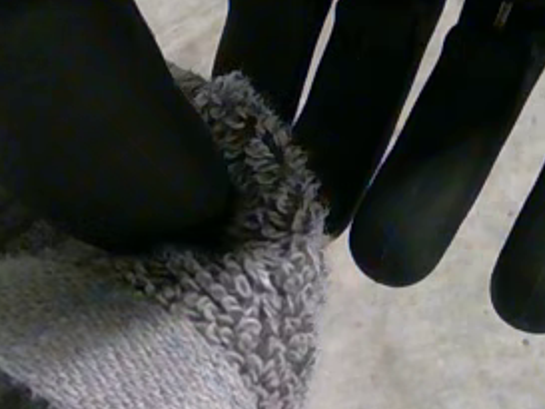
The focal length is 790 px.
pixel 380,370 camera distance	25.0 inches
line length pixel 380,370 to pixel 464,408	2.9 inches
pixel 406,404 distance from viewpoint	24.7 inches
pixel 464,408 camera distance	24.2 inches
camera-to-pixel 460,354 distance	24.3 inches
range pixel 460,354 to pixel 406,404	2.4 inches
